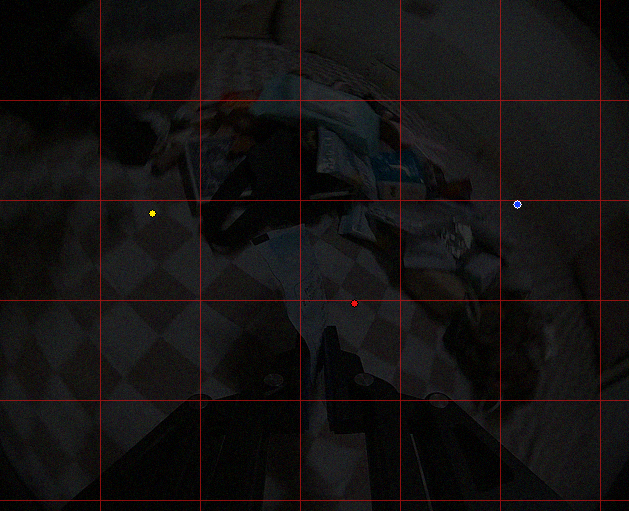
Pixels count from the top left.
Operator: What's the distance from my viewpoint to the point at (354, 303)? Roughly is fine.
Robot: 0.20 m
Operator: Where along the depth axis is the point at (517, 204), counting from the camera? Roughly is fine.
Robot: 0.80 m
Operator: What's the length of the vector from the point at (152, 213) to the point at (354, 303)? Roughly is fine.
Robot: 0.19 m
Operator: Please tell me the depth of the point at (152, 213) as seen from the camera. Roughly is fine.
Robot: 0.17 m
